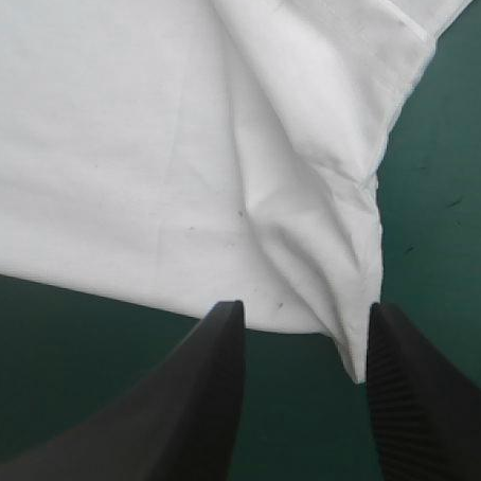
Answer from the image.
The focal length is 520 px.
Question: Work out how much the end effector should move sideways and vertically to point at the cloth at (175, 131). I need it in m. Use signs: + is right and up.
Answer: [-0.066, 0.012]

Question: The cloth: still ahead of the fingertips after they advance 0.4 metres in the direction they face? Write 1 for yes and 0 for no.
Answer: 0

